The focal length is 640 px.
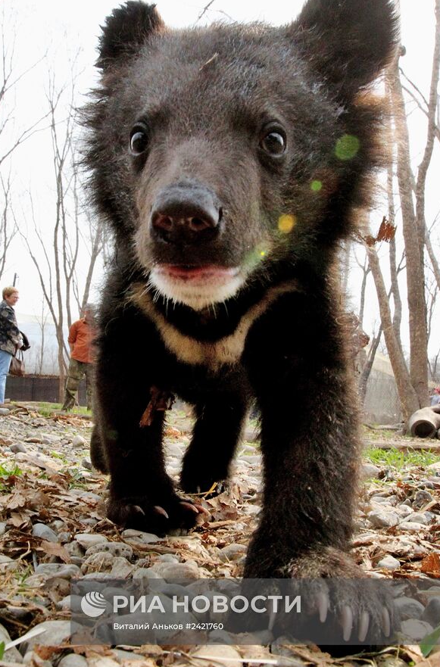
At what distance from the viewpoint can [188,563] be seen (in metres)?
2.34

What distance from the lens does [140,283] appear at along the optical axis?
288 centimetres

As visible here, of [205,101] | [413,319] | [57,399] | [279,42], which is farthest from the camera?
[57,399]

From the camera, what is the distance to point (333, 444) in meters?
2.35

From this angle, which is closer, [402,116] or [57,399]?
[402,116]

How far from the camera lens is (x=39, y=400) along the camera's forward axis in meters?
24.0

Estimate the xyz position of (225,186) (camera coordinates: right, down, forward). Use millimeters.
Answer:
(18, -512, 2221)

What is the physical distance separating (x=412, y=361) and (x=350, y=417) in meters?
9.52

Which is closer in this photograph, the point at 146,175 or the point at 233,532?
the point at 146,175

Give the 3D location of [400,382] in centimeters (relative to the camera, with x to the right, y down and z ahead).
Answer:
(322, 88, 1144)

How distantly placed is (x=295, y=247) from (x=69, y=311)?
2120cm

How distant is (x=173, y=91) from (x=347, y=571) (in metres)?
1.92

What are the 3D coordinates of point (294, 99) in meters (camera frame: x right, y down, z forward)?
(0.32, -1.01, 2.74)

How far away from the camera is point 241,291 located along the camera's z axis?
266 centimetres

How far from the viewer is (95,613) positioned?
71.2 inches

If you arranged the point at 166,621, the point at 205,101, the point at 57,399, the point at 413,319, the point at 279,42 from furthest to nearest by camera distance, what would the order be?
the point at 57,399
the point at 413,319
the point at 279,42
the point at 205,101
the point at 166,621

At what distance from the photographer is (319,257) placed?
2.81 m

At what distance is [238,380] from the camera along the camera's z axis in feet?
10.2

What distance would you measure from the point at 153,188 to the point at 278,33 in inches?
49.7

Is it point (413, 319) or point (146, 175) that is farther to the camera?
point (413, 319)

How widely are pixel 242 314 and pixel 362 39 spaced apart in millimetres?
1455

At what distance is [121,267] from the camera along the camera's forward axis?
3.01 m

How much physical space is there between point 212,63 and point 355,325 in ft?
4.33
